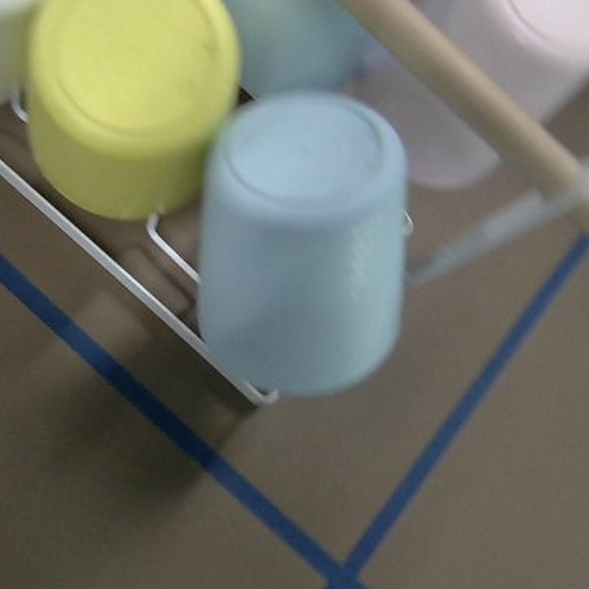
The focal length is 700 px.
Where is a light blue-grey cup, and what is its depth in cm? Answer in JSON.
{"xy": [303, 217], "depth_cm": 19.1}
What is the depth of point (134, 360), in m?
0.33
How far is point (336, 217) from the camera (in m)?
0.19
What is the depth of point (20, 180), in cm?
32.8
